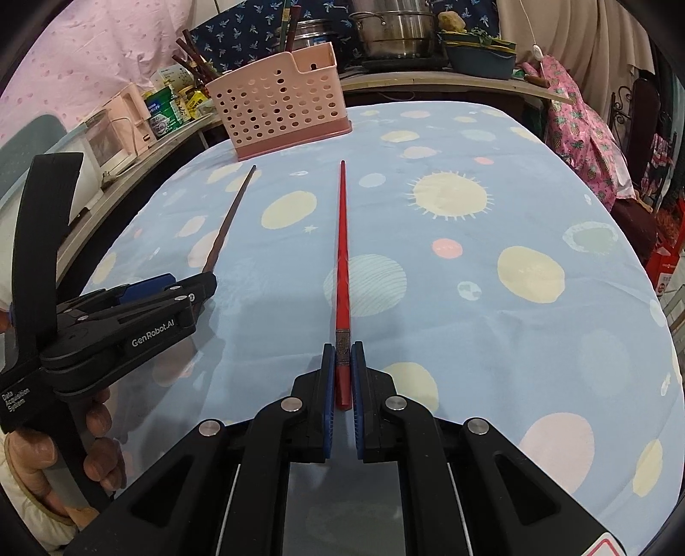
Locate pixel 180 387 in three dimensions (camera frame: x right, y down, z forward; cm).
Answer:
(-10.2, 6.3, 13.4)

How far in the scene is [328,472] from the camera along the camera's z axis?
9.4 centimetres

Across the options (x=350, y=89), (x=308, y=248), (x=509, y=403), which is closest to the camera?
(x=509, y=403)

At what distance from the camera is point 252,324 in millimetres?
154

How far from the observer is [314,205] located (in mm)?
220

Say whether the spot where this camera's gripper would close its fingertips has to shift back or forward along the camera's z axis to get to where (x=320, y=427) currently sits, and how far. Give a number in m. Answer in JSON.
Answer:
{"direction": "back", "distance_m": 0.061}

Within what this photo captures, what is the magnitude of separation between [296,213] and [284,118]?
204 millimetres

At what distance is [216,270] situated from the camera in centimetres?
19.5

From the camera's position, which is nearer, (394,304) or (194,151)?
(394,304)

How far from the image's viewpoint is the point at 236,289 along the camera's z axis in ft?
0.58

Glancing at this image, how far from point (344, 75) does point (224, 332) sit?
957 millimetres

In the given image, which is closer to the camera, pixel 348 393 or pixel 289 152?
pixel 348 393

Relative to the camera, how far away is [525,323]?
115mm

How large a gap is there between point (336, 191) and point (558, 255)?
0.615ft

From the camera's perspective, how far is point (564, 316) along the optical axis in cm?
10.9

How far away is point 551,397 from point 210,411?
17.5 centimetres

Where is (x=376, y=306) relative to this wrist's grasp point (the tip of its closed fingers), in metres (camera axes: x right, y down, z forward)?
(0.017, -0.026, 0.014)

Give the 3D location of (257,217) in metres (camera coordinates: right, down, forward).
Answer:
(-0.080, -0.064, 0.229)

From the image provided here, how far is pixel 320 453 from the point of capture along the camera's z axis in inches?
2.43

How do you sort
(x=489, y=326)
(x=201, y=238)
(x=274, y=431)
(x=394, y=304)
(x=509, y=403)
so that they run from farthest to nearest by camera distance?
(x=201, y=238)
(x=394, y=304)
(x=489, y=326)
(x=509, y=403)
(x=274, y=431)

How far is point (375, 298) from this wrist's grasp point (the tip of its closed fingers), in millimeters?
39

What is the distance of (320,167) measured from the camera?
26.7 centimetres

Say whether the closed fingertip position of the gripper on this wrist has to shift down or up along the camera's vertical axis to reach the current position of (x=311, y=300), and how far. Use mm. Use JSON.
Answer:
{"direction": "up", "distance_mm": 29}

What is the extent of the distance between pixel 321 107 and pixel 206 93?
943 mm

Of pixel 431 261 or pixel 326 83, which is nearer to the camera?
pixel 431 261

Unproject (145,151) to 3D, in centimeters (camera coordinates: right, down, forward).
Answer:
(-60.8, -41.5, 56.0)

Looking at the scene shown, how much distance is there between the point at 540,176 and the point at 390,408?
257 mm
